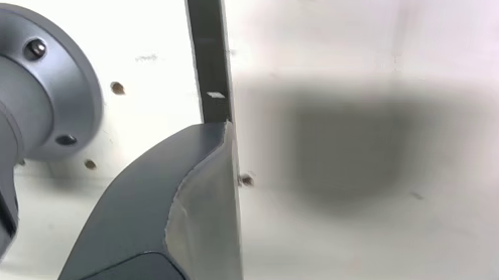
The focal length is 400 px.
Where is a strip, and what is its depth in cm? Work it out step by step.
Pixel: (207, 52)
Edges: (190, 35), (225, 30)
Size in pixels = √((225 - 190)² + (35 - 30)²) = 35 px
Real size ≈ 2.0 cm
Distance = focal length · real size / size in pixels = 400 · 2.0 / 35 = 22.9 cm
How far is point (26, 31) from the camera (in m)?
0.22
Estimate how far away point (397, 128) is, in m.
0.23
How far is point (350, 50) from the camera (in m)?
0.21
